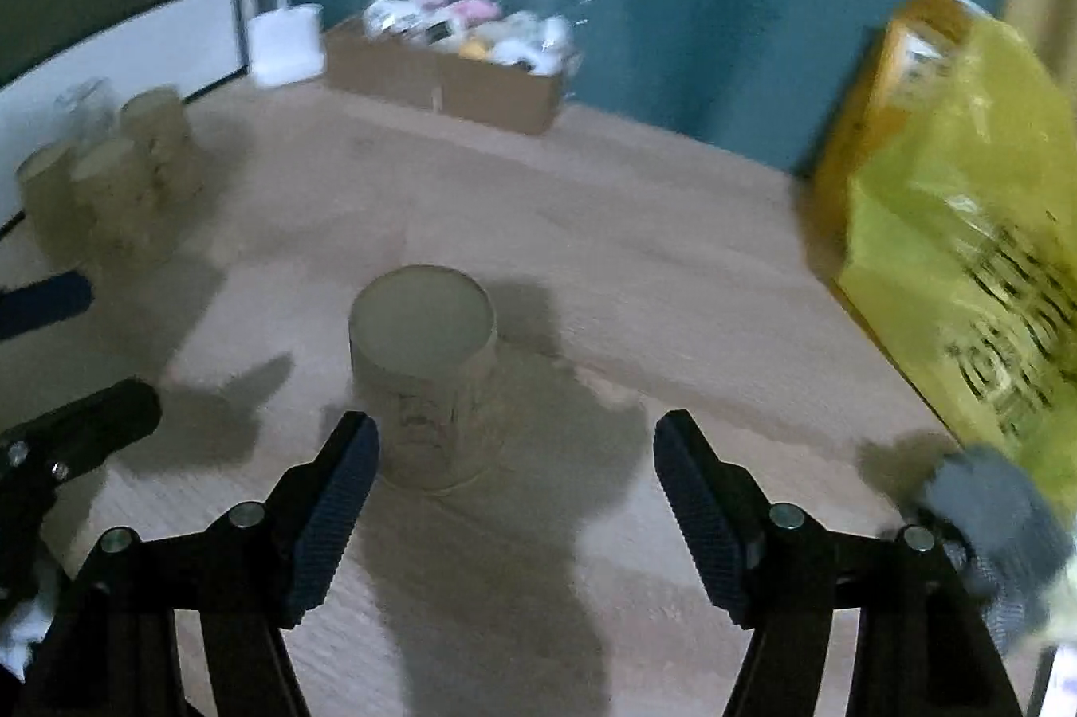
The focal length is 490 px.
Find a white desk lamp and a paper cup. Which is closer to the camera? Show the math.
White desk lamp: at (285, 51), depth ≈ 49.7 cm
Paper cup: at (423, 324), depth ≈ 17.0 cm
Depths: 17.0 < 49.7
Answer: paper cup
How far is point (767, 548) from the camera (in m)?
0.067
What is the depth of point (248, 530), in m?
0.068
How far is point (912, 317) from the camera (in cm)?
26.2
